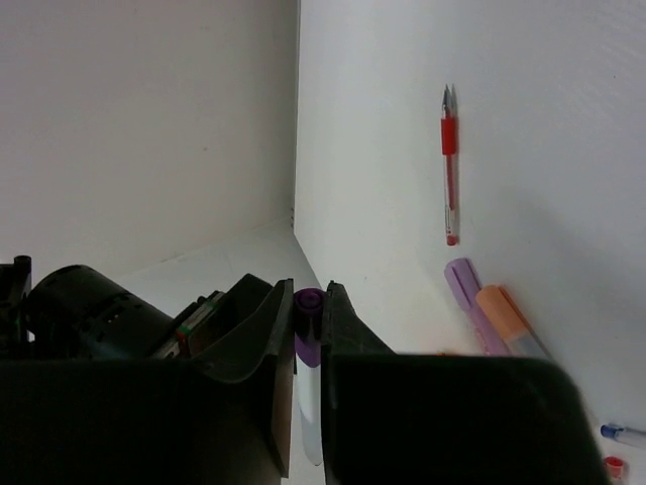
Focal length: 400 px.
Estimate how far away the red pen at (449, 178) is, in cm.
34.1
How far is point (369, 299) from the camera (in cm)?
59.7
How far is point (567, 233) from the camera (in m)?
0.251
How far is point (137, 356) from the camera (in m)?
0.227
